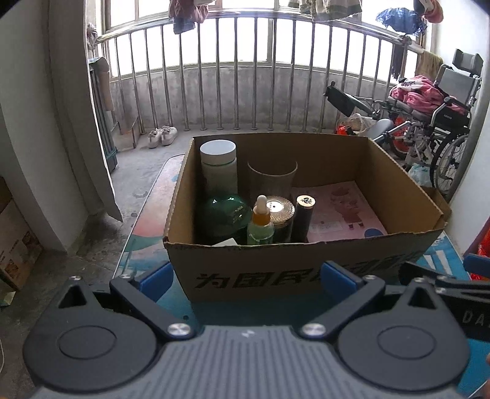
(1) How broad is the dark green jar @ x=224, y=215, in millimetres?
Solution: 68 millimetres
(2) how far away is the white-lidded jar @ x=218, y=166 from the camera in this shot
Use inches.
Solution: 12.8 inches
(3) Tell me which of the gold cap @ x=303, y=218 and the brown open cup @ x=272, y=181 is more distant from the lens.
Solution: the brown open cup
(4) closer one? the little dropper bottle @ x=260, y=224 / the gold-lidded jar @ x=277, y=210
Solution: the little dropper bottle
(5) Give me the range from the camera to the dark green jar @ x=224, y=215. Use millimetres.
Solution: 293 millimetres
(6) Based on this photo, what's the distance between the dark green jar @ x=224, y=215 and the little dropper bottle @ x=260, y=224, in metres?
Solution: 0.057 metres
